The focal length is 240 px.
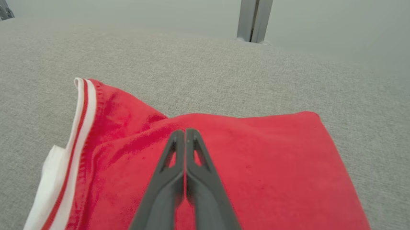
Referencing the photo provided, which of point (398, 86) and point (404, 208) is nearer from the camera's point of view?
point (404, 208)

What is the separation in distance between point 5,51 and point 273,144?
1.358 feet

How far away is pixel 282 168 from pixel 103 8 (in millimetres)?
819

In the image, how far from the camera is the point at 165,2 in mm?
689

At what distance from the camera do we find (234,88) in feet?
0.897

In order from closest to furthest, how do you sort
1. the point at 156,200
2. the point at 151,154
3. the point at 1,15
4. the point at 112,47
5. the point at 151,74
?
the point at 156,200 < the point at 151,154 < the point at 151,74 < the point at 112,47 < the point at 1,15

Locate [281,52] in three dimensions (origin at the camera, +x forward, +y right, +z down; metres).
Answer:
(0.366, 0.111, -0.093)

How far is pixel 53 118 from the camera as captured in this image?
0.228 meters

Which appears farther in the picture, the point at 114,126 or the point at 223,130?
the point at 223,130

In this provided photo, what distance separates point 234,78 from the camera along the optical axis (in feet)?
0.949

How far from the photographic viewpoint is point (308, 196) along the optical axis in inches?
5.99

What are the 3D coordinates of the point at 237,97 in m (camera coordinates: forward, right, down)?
(0.263, 0.034, -0.019)

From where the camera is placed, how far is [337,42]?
0.623 m

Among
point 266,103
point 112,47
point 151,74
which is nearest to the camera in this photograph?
point 266,103

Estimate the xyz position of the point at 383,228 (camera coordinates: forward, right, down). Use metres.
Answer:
(0.172, 0.122, 0.078)

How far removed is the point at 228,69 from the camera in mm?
307

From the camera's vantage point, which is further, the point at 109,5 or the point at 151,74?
the point at 109,5

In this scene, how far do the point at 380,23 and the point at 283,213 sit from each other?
0.606m

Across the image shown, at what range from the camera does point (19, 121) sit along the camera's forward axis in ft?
0.731

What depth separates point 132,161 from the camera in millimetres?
152

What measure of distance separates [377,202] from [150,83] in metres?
0.232

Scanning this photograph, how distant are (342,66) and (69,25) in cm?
45.3

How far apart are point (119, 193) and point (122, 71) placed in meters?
0.193
